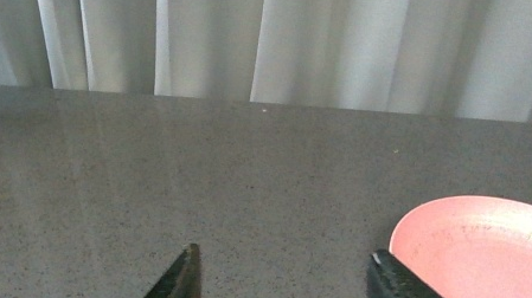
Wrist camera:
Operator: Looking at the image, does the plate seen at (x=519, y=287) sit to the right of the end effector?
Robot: Yes
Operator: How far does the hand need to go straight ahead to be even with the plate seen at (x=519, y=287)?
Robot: The approach-axis offset between the TCP and the plate seen at (x=519, y=287) is 22.4 centimetres.
